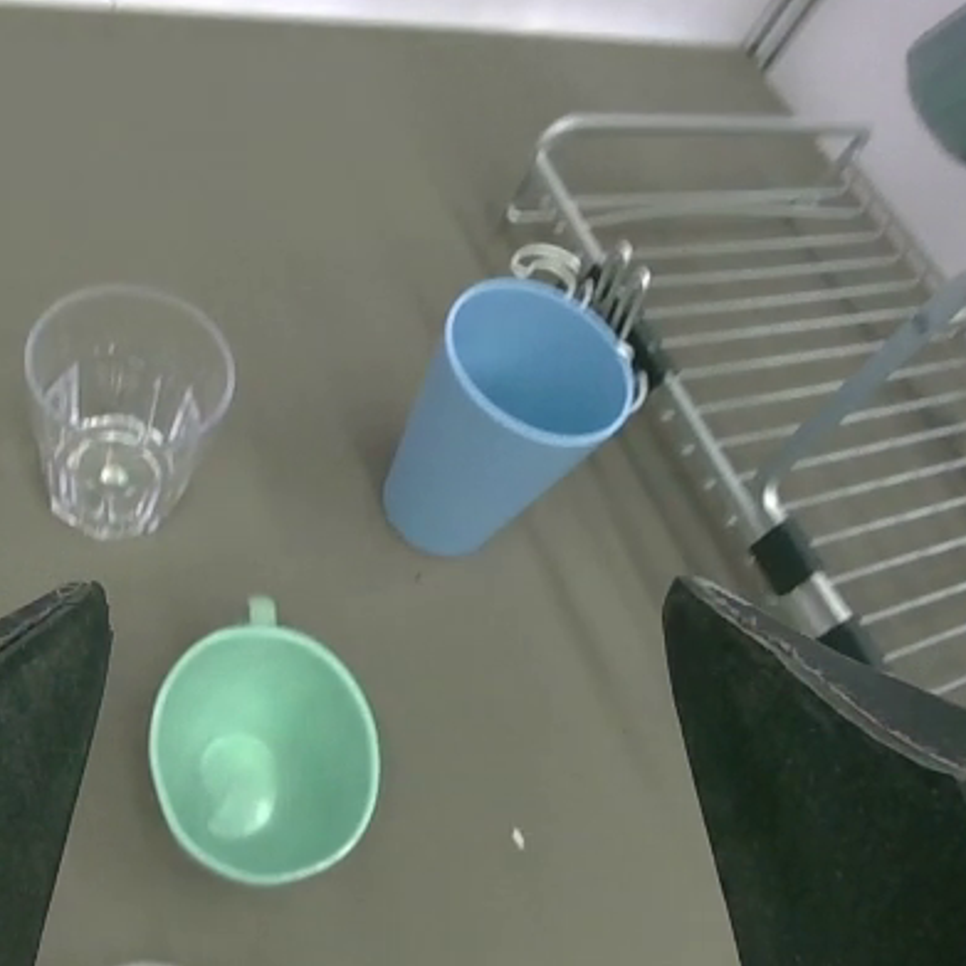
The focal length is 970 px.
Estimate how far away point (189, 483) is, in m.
0.470
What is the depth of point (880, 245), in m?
0.800
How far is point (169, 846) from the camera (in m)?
0.383
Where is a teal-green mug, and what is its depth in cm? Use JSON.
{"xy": [263, 730], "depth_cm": 40.5}
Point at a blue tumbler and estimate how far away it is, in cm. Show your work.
Location: (527, 389)
Endpoints: (384, 495), (594, 315)
Size in the image = sqrt((594 - 384)**2 + (495 - 315)**2) = 277 px
Actual size ~ 13.5 cm
Depth = focal length * actual size / size in the image = 970 * 13.5 / 277 = 47.3 cm
